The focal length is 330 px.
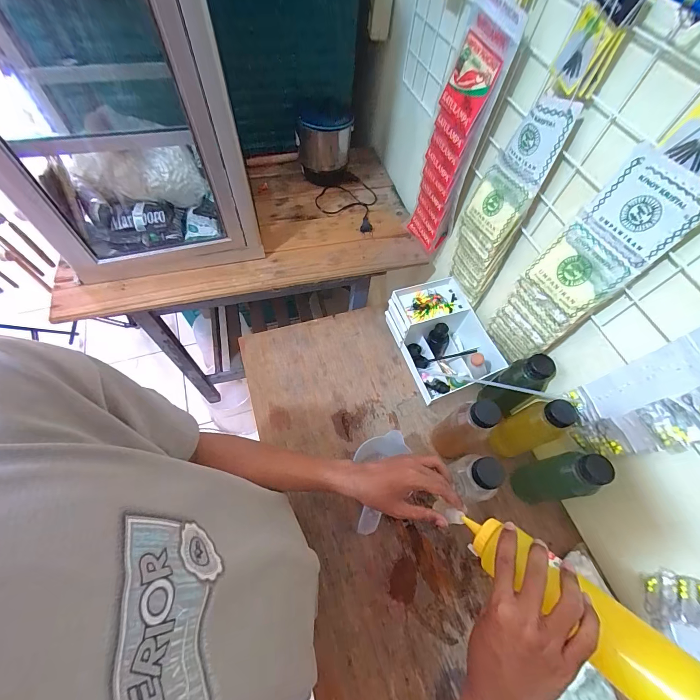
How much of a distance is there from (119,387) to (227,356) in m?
0.982

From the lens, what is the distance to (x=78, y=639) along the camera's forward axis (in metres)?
0.151

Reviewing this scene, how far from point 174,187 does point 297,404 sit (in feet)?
1.617

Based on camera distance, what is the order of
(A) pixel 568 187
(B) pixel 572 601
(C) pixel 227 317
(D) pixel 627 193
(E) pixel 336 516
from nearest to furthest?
(B) pixel 572 601, (D) pixel 627 193, (A) pixel 568 187, (E) pixel 336 516, (C) pixel 227 317

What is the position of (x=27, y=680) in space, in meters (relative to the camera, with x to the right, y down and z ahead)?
(-0.130, 0.133, 0.133)

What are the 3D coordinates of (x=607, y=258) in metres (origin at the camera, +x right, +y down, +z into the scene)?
(0.299, -0.106, 0.383)

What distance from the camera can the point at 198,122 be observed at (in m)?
0.580

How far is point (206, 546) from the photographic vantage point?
0.813 ft

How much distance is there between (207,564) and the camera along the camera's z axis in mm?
237

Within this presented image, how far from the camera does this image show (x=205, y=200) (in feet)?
2.173

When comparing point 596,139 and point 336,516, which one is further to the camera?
point 336,516

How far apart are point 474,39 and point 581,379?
1.633ft

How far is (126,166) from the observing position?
2.092 feet

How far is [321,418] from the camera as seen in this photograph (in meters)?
0.645

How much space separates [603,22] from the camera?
32.7 cm

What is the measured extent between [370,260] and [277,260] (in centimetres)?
20.5

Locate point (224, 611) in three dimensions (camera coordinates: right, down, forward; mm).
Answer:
(-91, 189, 239)

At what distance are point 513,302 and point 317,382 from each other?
1.270 ft

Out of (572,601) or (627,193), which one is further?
(627,193)

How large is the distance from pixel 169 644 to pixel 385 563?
423mm

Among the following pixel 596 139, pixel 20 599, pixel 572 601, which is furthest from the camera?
pixel 596 139

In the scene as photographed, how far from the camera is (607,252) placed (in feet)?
1.251

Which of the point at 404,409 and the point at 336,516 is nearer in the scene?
the point at 336,516
